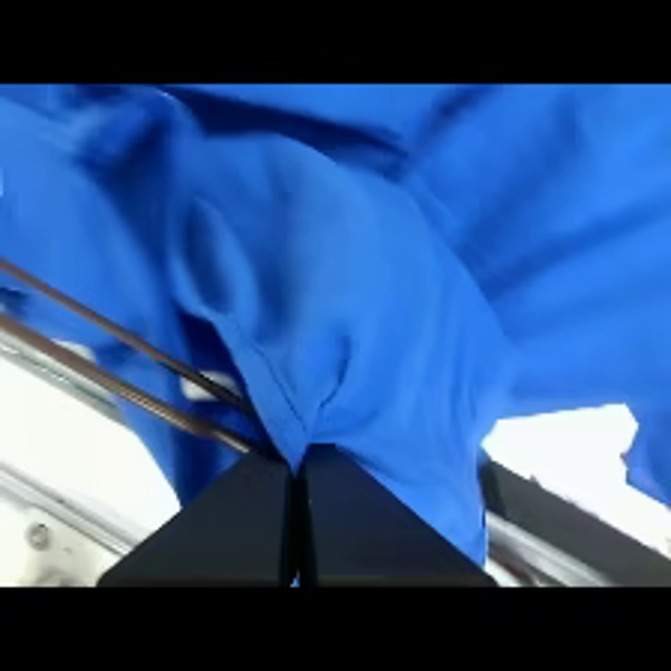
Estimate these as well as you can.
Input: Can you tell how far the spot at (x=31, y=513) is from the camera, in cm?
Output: 53.4
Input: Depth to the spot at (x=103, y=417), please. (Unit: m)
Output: 0.505
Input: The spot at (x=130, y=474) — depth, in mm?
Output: 506
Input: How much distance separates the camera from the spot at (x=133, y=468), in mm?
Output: 505
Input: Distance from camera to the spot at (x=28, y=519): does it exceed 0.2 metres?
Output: Yes.
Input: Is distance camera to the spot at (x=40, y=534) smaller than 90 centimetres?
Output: Yes.
